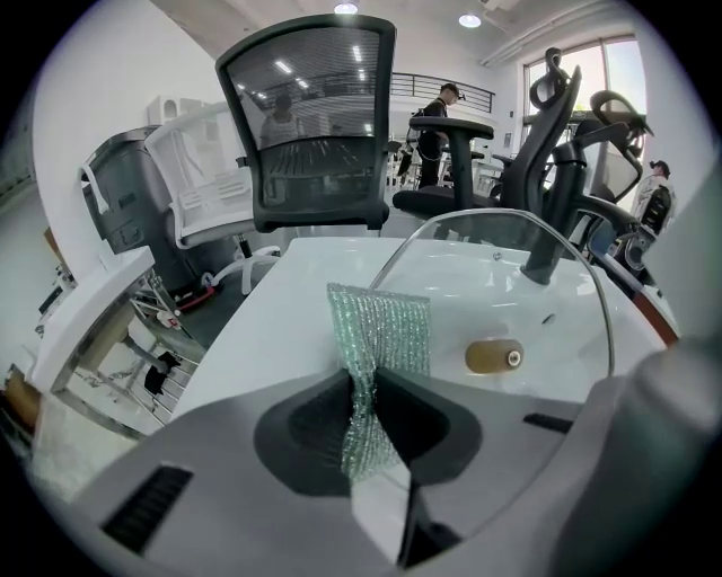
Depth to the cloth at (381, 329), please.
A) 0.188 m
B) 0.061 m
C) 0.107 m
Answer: C
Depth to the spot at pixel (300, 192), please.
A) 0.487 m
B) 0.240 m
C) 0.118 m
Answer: A
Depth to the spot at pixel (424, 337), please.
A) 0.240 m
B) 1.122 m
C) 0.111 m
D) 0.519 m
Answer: C
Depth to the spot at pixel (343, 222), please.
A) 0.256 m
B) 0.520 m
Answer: B
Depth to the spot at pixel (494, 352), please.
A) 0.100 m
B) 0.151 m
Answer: B
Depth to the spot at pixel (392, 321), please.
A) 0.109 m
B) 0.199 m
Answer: A
